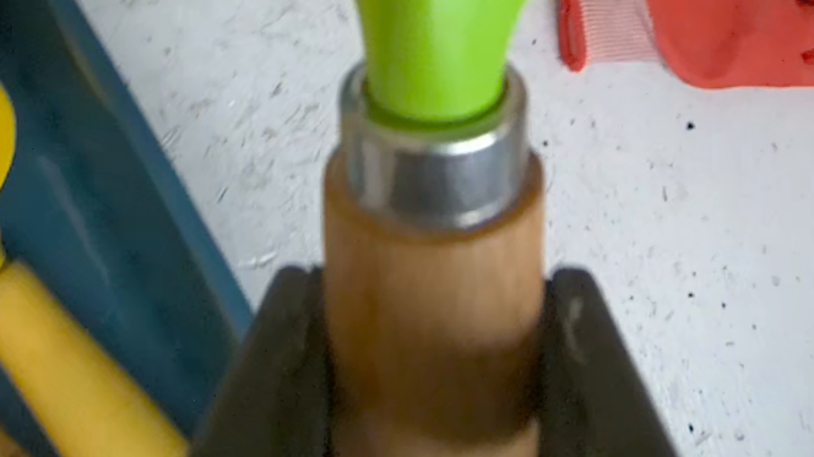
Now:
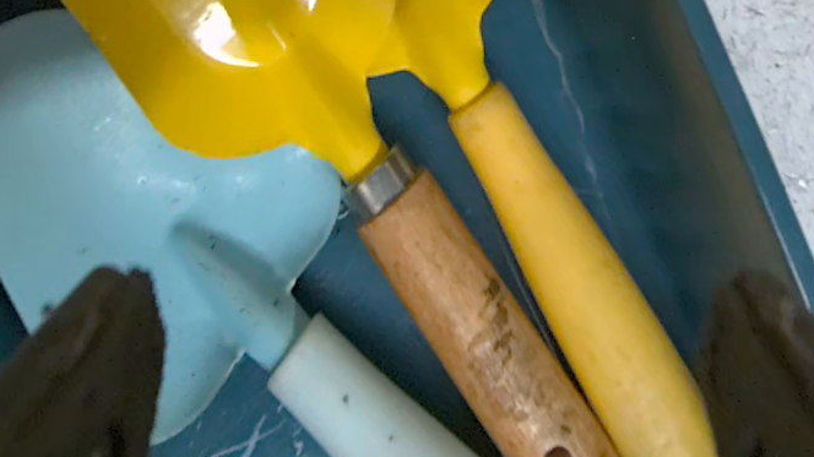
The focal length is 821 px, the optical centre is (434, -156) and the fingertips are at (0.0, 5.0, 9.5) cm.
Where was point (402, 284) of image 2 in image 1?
out of view
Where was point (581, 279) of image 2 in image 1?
[104, 426]
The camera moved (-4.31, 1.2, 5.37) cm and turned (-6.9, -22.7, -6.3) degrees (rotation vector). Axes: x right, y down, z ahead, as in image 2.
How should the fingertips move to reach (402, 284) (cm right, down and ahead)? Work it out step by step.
In image 1: out of view, so can't triangulate
Depth: about 19.2 cm
Right of the camera: about -0.8 cm
Down from the camera: about 9.6 cm
From the fingertips = (right, down, depth) - fingertips = (-0.8, 9.6, 19.2) - (0.0, 5.0, 9.5) = (-0.8, 4.6, 9.7) cm
If I closed now, would that point be between the fingertips? no
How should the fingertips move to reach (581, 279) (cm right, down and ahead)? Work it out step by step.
In image 1: (104, 426)
Lens distortion: small
Corrected for the turn = (104, 426) rotated by (6.9, 22.7, 6.3) degrees = (408, 233)
Parallax in x = 408 - 581 = -173 px
Pixels from centre = 408 - 434 = -26 px
Depth = (focal length * move right - pixels from centre * move ahead) / parallax = (821 * (-4.31) - (-26) * 5.37) / (-173) = (-3538.51 - (-139.62)) / (-173) = -3398.89 / (-173) = 19.6 cm
Right of the camera: about 3.5 cm
Down from the camera: about 9.8 cm
From the fingertips = (right, down, depth) - fingertips = (3.5, 9.8, 19.6) - (0.0, 5.0, 9.5) = (3.5, 4.8, 10.1) cm
If I closed now, would that point be between the fingertips? no
